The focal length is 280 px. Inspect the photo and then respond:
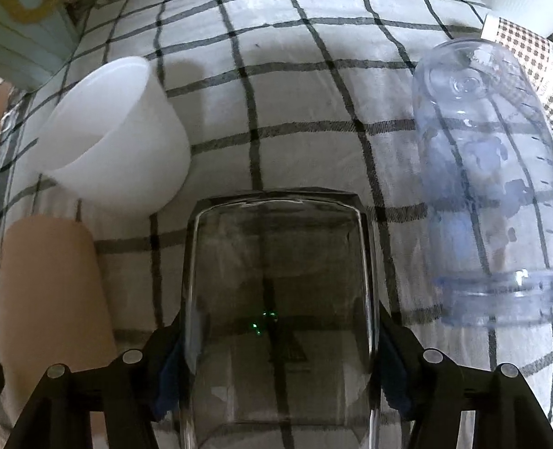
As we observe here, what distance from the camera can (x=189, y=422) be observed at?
76 millimetres

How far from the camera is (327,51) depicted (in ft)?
0.548

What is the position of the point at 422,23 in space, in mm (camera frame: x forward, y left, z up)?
(169, -121, 169)

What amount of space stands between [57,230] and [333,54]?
19.8cm

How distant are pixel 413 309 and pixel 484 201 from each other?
7.2 centimetres

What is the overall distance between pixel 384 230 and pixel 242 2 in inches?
8.89

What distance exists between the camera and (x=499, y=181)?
126 millimetres

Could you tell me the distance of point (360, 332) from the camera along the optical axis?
86 millimetres

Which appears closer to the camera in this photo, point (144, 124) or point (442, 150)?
point (144, 124)

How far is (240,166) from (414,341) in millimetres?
120

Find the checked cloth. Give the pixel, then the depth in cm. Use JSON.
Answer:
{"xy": [278, 49], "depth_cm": 17.2}

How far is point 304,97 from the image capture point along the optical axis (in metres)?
0.159

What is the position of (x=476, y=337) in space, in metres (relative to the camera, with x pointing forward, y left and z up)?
(0.114, -0.106, -0.060)

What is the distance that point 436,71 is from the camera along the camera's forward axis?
0.105 meters

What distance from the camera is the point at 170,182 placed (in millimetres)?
138

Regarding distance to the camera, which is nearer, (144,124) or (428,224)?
(144,124)

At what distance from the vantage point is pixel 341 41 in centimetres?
16.9

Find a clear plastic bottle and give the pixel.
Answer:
[489, 187]

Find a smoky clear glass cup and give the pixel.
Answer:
[278, 325]

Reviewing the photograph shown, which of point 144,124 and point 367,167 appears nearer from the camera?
point 144,124

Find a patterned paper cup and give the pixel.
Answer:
(549, 90)
